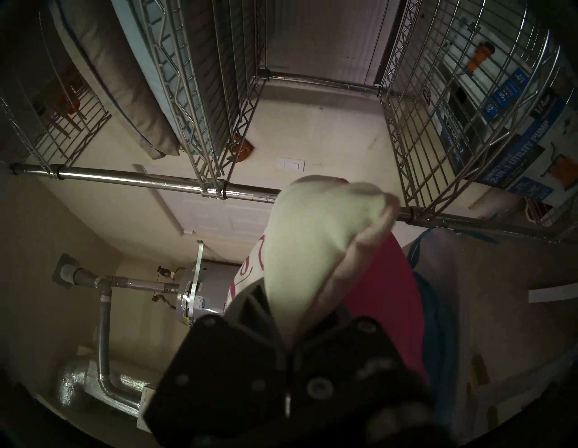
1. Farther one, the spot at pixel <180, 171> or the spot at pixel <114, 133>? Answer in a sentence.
The spot at pixel <180, 171> is further.
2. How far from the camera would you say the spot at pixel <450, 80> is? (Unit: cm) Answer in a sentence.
I'd say 29.5 centimetres.
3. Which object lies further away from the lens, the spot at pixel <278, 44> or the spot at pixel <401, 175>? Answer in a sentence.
The spot at pixel <278, 44> is more distant.
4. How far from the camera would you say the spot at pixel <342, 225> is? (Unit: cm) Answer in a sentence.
It's 9.2 centimetres away.
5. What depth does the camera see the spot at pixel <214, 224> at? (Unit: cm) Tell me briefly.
164.8 centimetres from the camera.
